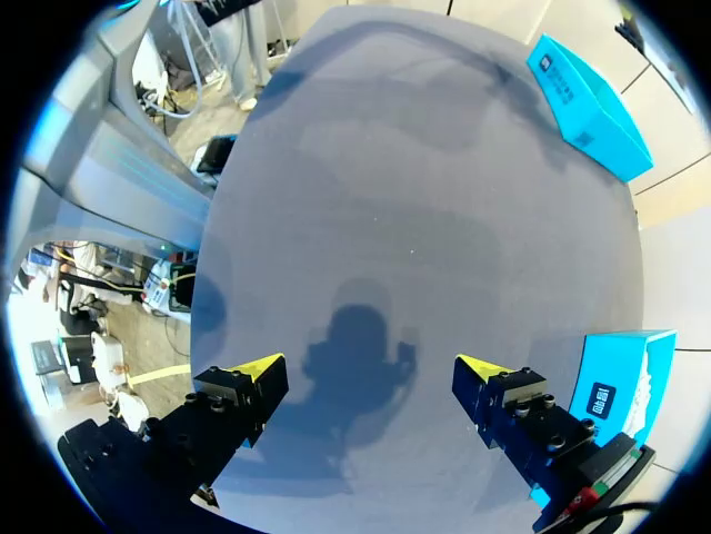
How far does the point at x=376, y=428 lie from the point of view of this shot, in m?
0.257 metres.

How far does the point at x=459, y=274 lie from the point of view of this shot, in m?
0.282 metres.

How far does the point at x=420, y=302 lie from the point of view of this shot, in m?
0.277 metres.

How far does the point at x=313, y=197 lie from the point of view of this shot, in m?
0.292 metres.

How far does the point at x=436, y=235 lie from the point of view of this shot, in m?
0.287 metres.

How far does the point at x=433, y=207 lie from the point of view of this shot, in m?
0.292 metres.

